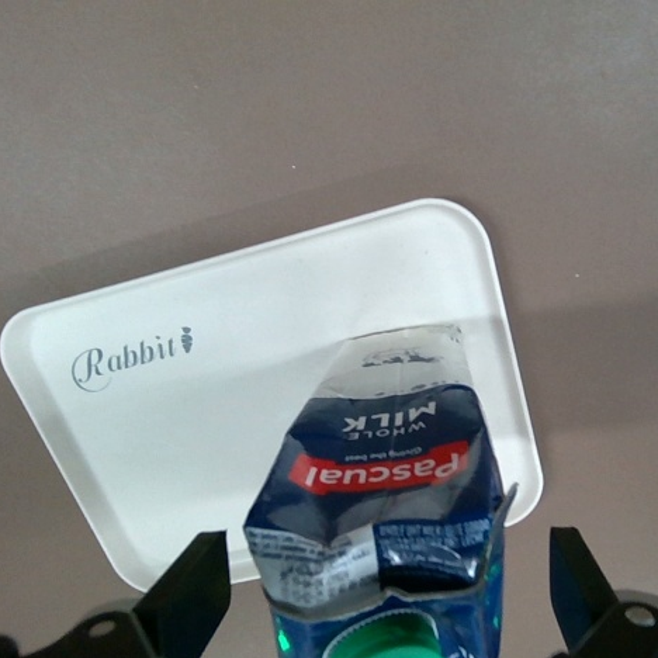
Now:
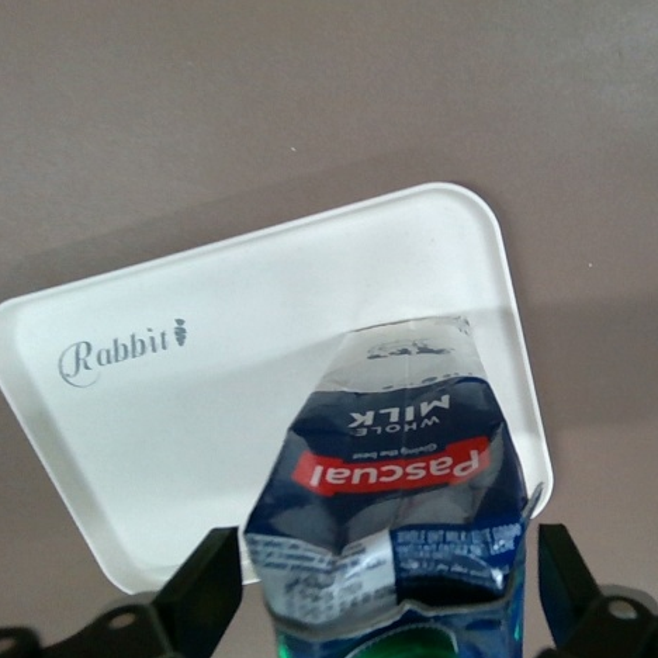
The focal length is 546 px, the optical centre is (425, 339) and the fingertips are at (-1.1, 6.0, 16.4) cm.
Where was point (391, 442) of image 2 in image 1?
[381, 445]
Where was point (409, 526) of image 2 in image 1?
[390, 521]
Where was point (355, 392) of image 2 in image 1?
[349, 399]
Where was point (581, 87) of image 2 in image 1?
[566, 107]
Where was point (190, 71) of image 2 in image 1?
[196, 93]
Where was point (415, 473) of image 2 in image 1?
[401, 474]
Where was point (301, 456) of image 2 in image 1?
[297, 458]
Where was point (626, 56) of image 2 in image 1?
[609, 78]
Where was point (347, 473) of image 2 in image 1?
[339, 473]
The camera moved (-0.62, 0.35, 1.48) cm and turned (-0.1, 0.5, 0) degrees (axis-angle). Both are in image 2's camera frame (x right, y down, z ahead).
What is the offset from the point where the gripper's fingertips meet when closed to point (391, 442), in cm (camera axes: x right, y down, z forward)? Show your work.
Match in image 1: (381, 445)
Lens distortion: small
Corrected for the turn = (381, 445) rotated by (0.1, -0.5, 0) degrees = (376, 444)
Shift in x = 376 - 391 = -15 px
Pixels from centre = 376 - 425 = -49 px
Depth = (focal length × move right - pixels from centre × move ahead) / shift = (546 × (-0.62) - (-49) × 1.48) / (-15) = (-338.52 - (-72.52)) / (-15) = -266 / (-15) = 17.7 cm
Right of the camera = (x - centre x) × depth / focal length = (391 - 425) × 17.7 / 546 = -1.1 cm
Down from the camera = (y - centre y) × depth / focal length = (442 - 339) × 17.7 / 546 = 3.3 cm
Offset = (right, down, depth) - fingertips = (-1.1, 3.3, 17.7) - (-1.1, 6.0, 16.4) = (0.0, -2.7, 1.3) cm
If I closed now, would that point be between the fingertips? no
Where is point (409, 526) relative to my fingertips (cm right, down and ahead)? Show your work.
Match in image 1: (390, 521)
Lens distortion: small
Corrected for the turn = (390, 521) rotated by (0.1, -0.5, 0) degrees = (385, 520)
Shift in x = 385 - 409 = -24 px
Pixels from centre = 385 - 425 = -40 px
Depth = (focal length × move right - pixels from centre × move ahead) / shift = (546 × (-0.62) - (-40) × 1.48) / (-24) = (-338.52 - (-59.2)) / (-24) = -279.32 / (-24) = 11.6 cm
Right of the camera = (x - centre x) × depth / focal length = (409 - 425) × 11.6 / 546 = -0.3 cm
Down from the camera = (y - centre y) × depth / focal length = (526 - 339) × 11.6 / 546 = 4.0 cm
Offset = (right, down, depth) - fingertips = (-0.3, 4.0, 11.6) - (-1.1, 6.0, 16.4) = (0.8, -2.0, -4.8) cm
If I closed now, would that point be between the fingertips? no
